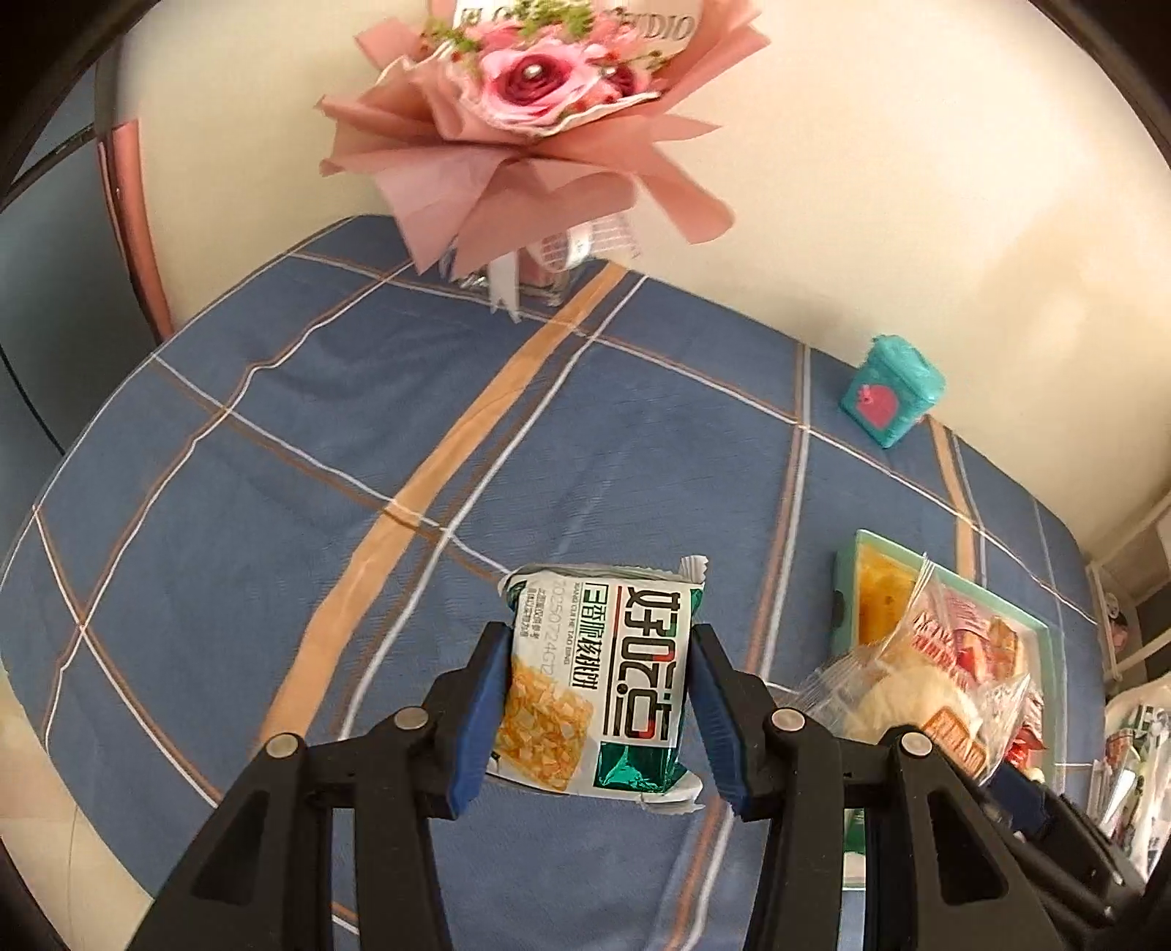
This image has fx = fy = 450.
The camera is 9 in above the table.
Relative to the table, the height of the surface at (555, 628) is 5 in.
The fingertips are 4 in off the table.
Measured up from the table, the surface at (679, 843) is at 0 in.
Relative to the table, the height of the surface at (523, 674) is 5 in.
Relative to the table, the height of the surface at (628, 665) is 5 in.
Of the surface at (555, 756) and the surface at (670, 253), the surface at (555, 756) is higher.
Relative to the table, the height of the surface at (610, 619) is 5 in.
